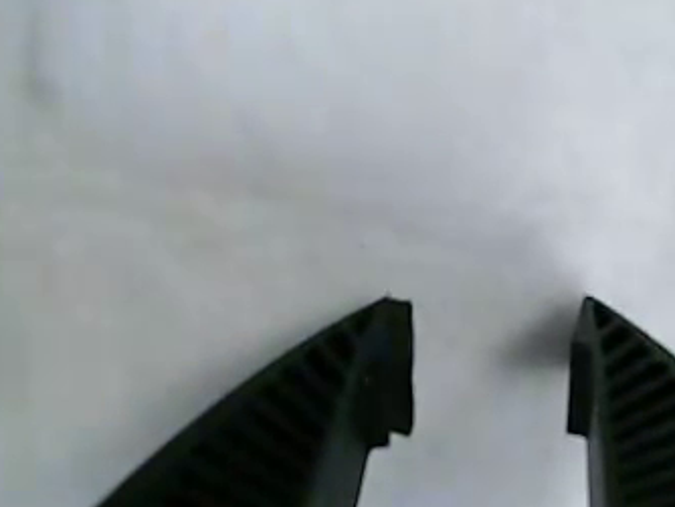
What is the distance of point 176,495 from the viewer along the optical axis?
0.354 feet

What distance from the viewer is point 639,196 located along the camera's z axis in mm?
128

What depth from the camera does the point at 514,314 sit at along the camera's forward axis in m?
0.136

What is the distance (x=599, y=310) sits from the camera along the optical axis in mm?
125

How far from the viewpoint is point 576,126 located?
128 mm

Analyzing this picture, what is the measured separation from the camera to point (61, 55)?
0.457ft

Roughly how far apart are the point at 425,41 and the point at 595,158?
3.0 cm

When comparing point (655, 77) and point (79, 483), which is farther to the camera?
point (79, 483)

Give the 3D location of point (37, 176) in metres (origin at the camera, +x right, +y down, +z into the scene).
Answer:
(-0.045, -0.012, 0.145)

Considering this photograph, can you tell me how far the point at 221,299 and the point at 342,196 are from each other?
25 millimetres

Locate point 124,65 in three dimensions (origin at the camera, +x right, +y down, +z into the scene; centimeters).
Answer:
(-3.1, -2.8, 13.8)

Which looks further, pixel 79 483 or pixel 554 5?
pixel 79 483

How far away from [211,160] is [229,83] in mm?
12

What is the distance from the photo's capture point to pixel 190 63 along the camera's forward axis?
137 millimetres

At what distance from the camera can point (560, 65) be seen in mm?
127

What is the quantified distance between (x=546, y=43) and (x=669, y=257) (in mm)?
36

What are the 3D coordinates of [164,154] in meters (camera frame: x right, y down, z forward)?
(-0.026, -0.015, 0.140)

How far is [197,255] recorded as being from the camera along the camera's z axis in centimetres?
14.3

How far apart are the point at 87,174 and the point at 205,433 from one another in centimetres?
4.8
